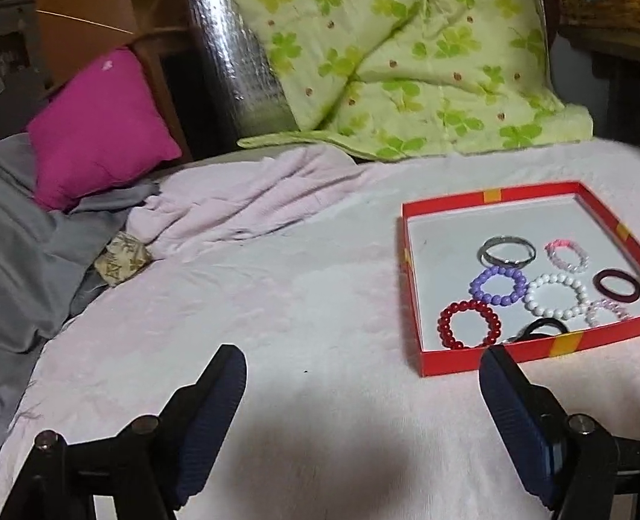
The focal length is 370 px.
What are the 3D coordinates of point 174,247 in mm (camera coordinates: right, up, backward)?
(-278, 22, -670)

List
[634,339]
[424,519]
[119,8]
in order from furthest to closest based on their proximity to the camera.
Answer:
[119,8], [634,339], [424,519]

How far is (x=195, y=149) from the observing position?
0.997 m

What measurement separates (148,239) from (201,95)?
0.562 meters

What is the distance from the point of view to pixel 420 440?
0.821ft

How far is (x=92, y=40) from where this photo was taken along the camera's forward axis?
749mm

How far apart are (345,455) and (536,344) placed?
17.4cm

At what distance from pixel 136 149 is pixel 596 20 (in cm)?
104.9

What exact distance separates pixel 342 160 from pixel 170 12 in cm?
74.6

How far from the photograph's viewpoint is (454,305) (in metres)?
0.337

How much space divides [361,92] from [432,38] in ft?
0.781

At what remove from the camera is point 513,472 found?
0.202 m

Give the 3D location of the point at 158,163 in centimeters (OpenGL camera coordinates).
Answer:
(-37.9, 22.0, -78.3)

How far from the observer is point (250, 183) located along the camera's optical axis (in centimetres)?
65.1

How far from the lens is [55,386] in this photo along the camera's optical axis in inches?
16.47

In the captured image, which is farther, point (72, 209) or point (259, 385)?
point (72, 209)

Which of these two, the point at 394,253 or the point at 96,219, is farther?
the point at 96,219

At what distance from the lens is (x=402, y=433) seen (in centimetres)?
26.0

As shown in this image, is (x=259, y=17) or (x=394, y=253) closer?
(x=394, y=253)

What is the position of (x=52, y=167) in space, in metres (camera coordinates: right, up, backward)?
(-0.623, 0.205, -0.671)

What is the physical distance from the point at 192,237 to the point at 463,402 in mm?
558

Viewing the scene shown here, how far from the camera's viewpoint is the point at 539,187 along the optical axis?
0.440 m

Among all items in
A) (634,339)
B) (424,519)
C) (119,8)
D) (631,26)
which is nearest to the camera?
(424,519)
